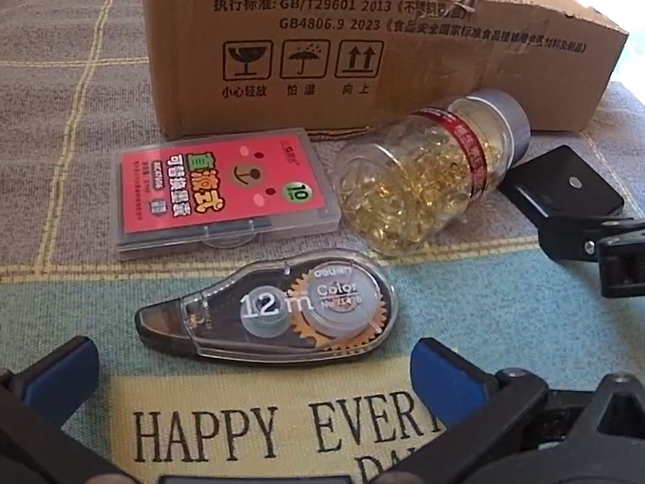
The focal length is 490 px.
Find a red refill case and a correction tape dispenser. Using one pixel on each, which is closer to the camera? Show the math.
Red refill case: pixel (224, 194), depth ≈ 19.1 cm
Correction tape dispenser: pixel (271, 313), depth ≈ 15.8 cm
Comparison: 15.8 < 19.1
Answer: correction tape dispenser
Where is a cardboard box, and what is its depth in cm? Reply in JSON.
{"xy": [365, 60], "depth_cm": 19.9}
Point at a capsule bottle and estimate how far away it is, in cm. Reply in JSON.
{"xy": [431, 174], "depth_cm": 16.7}
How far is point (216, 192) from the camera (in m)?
0.192
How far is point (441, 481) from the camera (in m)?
0.060
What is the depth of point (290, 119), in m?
0.220
